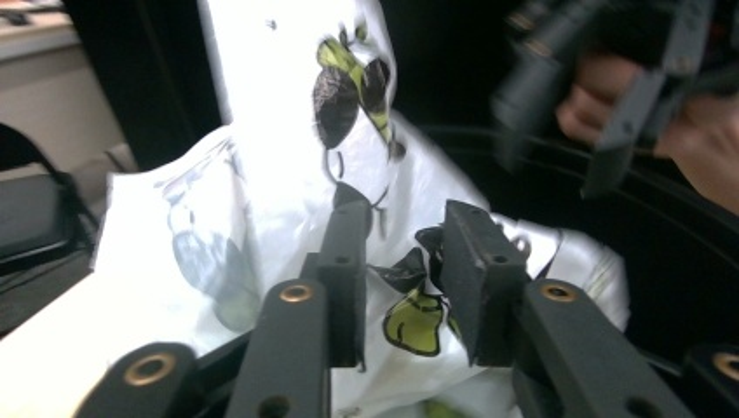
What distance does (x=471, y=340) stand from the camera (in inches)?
3.56

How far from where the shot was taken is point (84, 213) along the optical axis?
1021 millimetres

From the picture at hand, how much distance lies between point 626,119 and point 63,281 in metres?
1.74

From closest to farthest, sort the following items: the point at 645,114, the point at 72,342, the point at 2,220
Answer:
the point at 645,114 → the point at 72,342 → the point at 2,220

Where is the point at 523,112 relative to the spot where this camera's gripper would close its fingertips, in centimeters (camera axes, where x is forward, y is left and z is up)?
(2.8, -4.8, 4.4)

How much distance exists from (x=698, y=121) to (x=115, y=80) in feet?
4.98

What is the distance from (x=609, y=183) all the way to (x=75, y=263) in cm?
178.5

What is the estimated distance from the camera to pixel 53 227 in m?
0.93

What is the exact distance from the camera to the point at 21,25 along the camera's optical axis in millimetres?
1267

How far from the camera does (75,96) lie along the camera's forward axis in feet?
4.65

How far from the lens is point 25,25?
1.27 m

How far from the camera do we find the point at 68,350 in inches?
16.17

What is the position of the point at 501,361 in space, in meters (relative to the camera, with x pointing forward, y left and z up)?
(0.088, -0.031, -0.036)

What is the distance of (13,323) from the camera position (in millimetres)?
1206

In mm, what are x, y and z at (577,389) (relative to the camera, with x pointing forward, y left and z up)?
(55, -31, -27)

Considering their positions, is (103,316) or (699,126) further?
(103,316)

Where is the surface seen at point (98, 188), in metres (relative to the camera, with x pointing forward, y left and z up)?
(1.786, 1.293, 0.096)

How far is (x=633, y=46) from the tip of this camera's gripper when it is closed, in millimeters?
145

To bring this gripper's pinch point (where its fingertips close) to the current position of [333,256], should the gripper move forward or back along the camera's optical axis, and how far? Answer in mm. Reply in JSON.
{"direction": "back", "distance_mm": 28}

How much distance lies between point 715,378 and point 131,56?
1.57 metres

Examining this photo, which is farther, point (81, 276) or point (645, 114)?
point (81, 276)

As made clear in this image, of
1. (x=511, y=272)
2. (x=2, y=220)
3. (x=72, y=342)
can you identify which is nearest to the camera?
(x=511, y=272)

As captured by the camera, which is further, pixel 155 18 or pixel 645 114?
pixel 155 18

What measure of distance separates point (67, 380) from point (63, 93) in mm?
1421

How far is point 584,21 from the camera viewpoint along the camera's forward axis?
0.16 m

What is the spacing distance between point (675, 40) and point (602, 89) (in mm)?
57

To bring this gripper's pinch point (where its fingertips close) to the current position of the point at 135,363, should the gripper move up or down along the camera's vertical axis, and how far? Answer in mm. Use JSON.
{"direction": "down", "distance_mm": 18}
